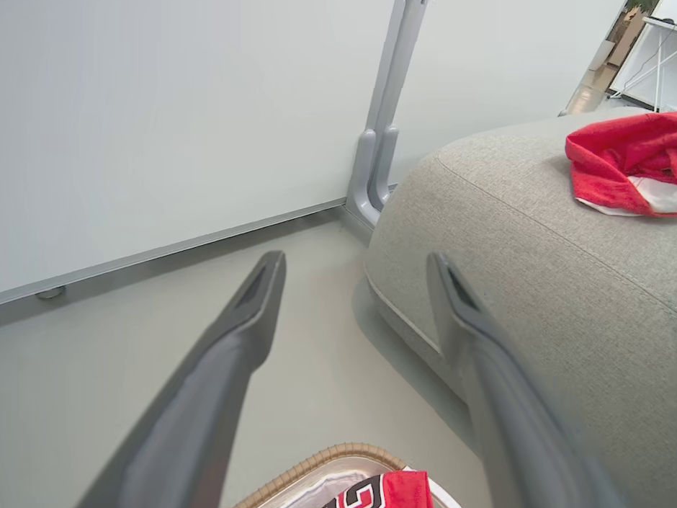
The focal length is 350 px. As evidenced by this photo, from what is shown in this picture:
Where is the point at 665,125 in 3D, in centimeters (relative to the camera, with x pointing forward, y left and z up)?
(32.6, -32.5, 12.8)

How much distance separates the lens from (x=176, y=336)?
542mm

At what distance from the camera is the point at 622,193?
0.34m

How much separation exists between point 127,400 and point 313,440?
0.813ft

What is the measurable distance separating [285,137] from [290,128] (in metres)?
0.02

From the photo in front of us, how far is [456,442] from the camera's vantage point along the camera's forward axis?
19.90 inches

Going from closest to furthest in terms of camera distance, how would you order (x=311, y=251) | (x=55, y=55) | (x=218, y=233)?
(x=55, y=55) < (x=218, y=233) < (x=311, y=251)

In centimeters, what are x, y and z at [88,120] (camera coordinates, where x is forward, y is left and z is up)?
(39.7, 28.7, 15.4)

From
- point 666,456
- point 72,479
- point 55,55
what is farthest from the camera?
point 72,479

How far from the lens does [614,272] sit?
12.66 inches

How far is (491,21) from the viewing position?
72.1 centimetres

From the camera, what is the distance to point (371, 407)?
51.9 cm

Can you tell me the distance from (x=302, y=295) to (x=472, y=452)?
36.5 centimetres

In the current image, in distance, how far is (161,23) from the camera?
382mm

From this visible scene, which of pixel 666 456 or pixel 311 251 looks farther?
pixel 311 251

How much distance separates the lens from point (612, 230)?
1.124 feet

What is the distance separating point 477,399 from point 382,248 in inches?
17.24

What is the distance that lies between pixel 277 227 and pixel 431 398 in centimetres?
46.5

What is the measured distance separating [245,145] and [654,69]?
4.15 metres

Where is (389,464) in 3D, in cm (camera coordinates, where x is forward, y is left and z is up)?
(32.6, -4.8, -19.4)

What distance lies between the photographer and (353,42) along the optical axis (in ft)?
1.82

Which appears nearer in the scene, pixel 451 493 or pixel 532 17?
pixel 451 493

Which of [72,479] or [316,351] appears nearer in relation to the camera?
[72,479]
